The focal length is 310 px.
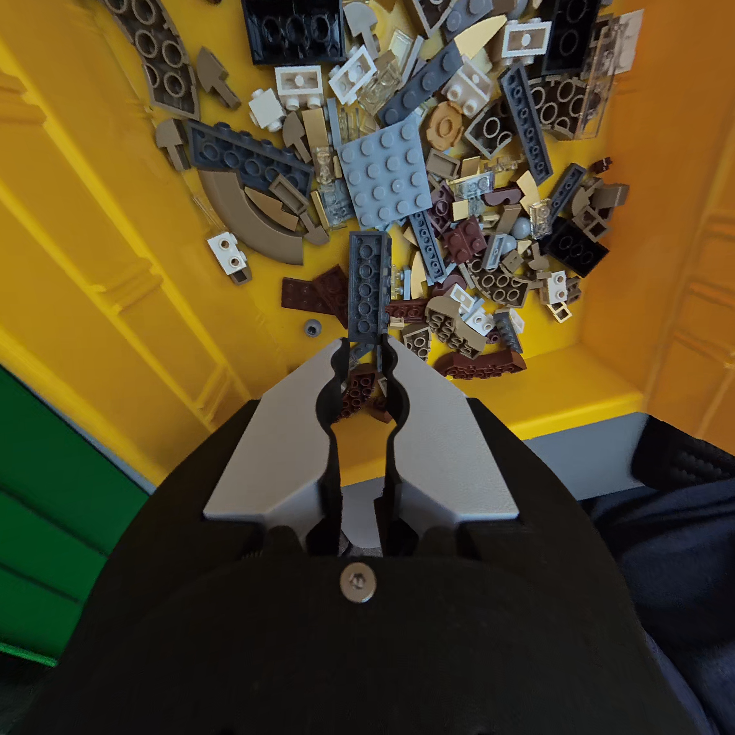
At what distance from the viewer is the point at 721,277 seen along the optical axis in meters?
0.115

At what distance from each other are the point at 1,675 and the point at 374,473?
0.471 metres

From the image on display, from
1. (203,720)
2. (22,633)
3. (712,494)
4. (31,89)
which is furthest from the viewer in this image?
(712,494)

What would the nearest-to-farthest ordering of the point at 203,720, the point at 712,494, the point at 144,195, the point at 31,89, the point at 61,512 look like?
the point at 203,720 → the point at 31,89 → the point at 144,195 → the point at 61,512 → the point at 712,494

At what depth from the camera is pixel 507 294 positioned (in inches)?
6.54

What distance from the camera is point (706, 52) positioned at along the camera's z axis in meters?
0.097

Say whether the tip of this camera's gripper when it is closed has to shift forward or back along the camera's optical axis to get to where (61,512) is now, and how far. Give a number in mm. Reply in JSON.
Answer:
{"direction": "forward", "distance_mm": 21}

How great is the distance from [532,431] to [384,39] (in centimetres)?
18.9

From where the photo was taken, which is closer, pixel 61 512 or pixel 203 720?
pixel 203 720

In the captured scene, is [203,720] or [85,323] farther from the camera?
[85,323]

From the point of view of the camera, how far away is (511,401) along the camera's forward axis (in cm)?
18.6

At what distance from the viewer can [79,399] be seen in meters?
0.075

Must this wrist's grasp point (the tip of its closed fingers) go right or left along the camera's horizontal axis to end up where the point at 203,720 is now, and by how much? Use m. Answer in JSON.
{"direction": "left", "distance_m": 0.020}

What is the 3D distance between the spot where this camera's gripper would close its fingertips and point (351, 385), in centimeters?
4.9

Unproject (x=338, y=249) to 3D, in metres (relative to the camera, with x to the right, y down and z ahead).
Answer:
(-0.014, -0.059, 0.154)

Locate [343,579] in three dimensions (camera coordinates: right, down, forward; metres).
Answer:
(-0.004, 0.035, 0.051)

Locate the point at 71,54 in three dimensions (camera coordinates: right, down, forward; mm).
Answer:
(-89, -94, 93)

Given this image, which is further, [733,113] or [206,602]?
[733,113]

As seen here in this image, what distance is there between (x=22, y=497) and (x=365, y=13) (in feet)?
0.860

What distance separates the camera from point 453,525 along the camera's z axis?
2.47 inches

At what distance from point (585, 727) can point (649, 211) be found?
0.171 m

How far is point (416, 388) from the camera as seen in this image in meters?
0.100

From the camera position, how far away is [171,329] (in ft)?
0.357

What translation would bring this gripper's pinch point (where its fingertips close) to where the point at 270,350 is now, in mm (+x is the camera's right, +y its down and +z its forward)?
(-54, 5, 21)

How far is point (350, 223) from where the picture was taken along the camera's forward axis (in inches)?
5.78

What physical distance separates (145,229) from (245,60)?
0.238 ft

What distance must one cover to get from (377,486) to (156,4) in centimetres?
29.5
